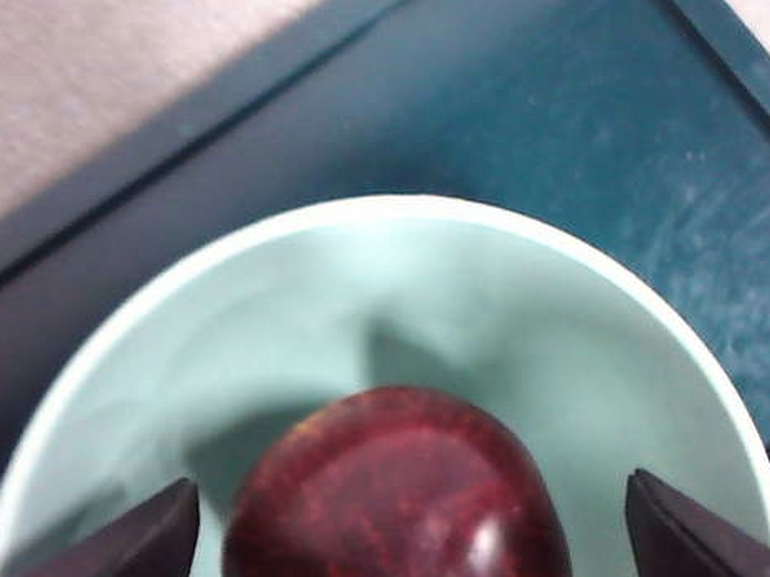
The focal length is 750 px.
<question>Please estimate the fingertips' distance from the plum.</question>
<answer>1.6cm</answer>
